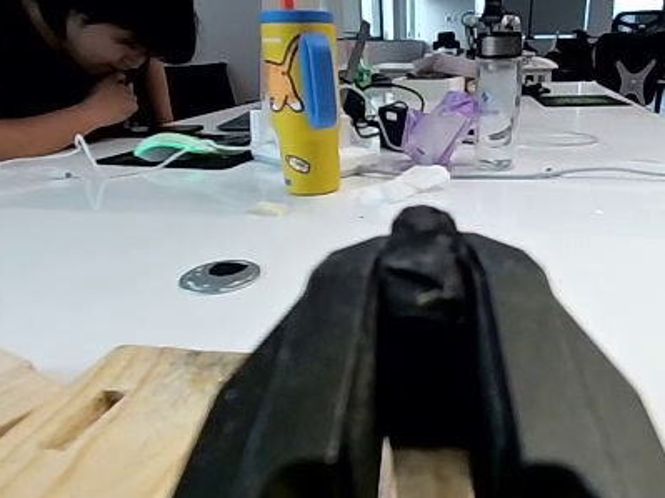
Q: Which of point (329, 164) and point (20, 462) is at the front, depth-wise?
A: Point (20, 462)
Q: i need the depth for point (354, 258)
(Unit: cm)
A: 8 cm
Q: Let me know the depth of point (75, 109). (Unit: cm)
A: 96 cm
Q: Which has the lower depth value, point (122, 224) or point (510, 80)?
A: Point (122, 224)
Q: what is distance of point (425, 127) to the camera
(Unit: cm)
A: 63 cm
Q: Point (510, 80) from point (354, 258), distance, in cm?
A: 62 cm
Q: Report the point-to-point distance between point (75, 109) and point (20, 462). (Unit: cm)
A: 90 cm
